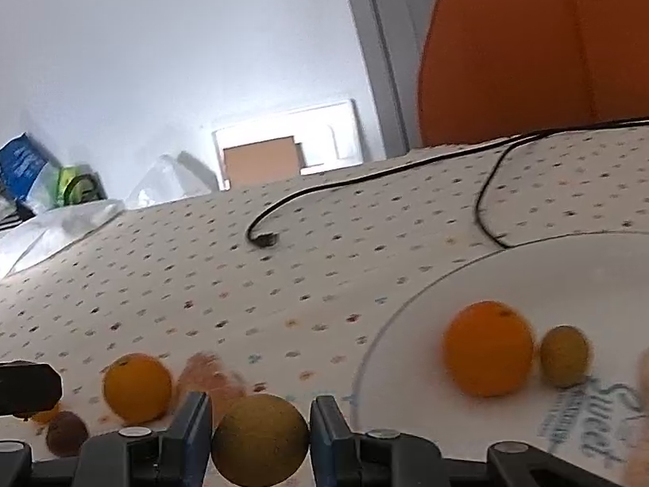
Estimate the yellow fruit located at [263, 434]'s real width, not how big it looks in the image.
1.9 cm
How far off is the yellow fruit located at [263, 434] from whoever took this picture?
12.1 cm
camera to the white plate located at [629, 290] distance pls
25.4 cm
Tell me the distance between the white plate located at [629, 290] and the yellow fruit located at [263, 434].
22.5 cm
